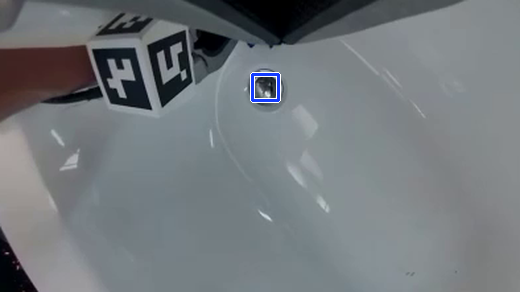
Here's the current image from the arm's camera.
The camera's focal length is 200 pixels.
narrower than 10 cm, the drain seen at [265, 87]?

yes

